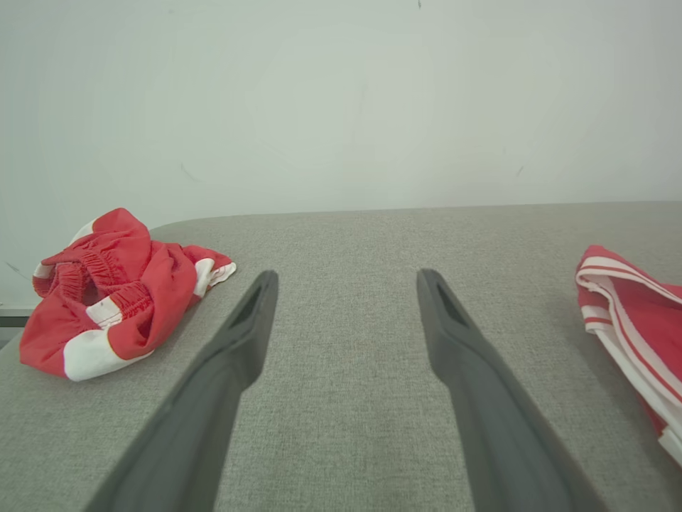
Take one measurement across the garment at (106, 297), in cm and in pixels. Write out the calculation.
Real size ≈ 14.6 cm
Endpoints: (36, 368), (161, 242)
Size in pixels = √((161 − 36)² + (368 − 242)²) = 177 px
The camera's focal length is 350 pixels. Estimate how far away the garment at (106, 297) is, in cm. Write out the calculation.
Depth = focal length × real size ÷ size in pixels = 350 × 14.6 ÷ 177 = 28.9 cm
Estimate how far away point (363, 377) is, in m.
0.220
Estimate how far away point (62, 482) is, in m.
0.183
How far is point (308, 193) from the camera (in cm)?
62.7
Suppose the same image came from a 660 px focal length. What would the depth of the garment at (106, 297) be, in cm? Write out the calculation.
Depth = focal length × real size ÷ size in pixels = 660 × 14.6 ÷ 177 = 54.4 cm
